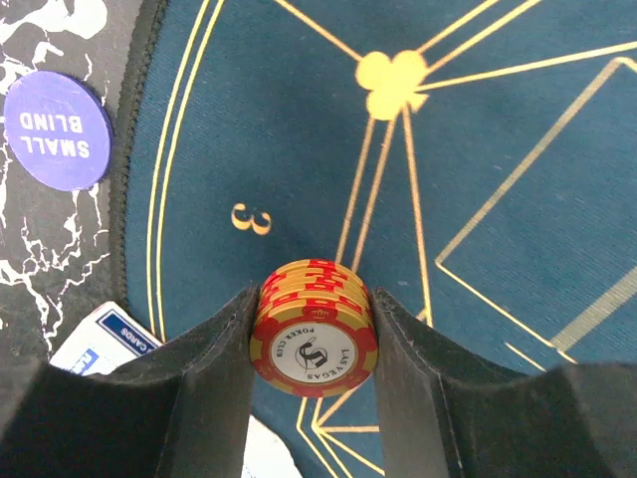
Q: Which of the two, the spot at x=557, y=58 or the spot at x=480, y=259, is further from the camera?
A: the spot at x=480, y=259
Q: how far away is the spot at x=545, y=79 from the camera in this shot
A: approximately 4.9 inches
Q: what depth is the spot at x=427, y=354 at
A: approximately 3.3 inches
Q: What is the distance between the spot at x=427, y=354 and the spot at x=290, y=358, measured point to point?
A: approximately 2.0 inches
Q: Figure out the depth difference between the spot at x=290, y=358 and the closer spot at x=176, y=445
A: approximately 2.3 inches
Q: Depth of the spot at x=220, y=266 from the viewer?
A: approximately 6.6 inches
